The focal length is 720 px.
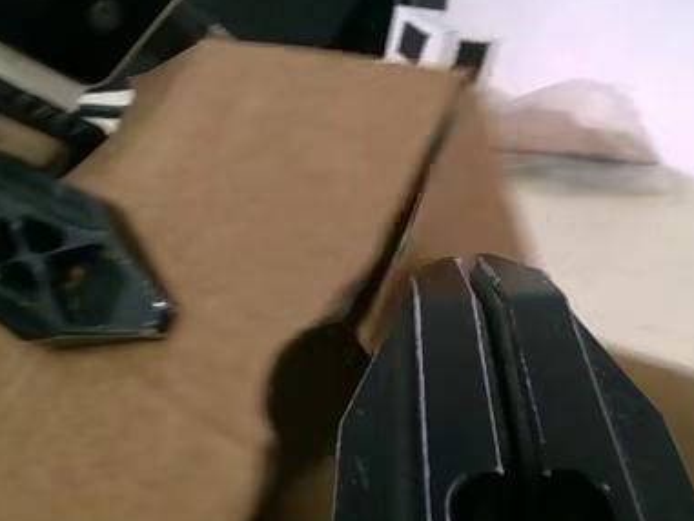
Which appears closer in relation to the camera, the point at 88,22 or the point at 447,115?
the point at 447,115

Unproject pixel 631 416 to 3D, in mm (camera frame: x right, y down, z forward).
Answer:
(26, 14, 65)

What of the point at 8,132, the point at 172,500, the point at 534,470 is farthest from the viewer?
the point at 8,132

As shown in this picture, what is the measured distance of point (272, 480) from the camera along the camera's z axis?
89 millimetres

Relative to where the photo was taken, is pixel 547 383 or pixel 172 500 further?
pixel 172 500

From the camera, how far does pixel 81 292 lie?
0.12 meters

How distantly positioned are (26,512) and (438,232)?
0.240 ft

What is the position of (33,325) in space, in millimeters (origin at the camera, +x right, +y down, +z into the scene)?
(-51, 11, 122)

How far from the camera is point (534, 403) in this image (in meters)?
0.07

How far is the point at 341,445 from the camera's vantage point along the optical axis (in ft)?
0.22

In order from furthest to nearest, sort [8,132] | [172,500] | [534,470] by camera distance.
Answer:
[8,132], [172,500], [534,470]

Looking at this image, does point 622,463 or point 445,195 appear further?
point 445,195

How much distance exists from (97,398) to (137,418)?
0.01 m

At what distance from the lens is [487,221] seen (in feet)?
0.39

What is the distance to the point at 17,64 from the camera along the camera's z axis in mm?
177

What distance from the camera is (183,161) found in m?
0.13

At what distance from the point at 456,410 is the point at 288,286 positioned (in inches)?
1.67

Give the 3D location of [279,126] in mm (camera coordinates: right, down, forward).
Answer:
(-11, -22, 120)

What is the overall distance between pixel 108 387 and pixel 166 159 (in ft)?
0.14

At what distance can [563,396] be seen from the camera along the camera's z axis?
0.07 m

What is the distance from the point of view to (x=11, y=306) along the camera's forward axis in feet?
0.41

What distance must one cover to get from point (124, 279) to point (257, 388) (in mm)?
34

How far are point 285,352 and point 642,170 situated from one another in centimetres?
59.7
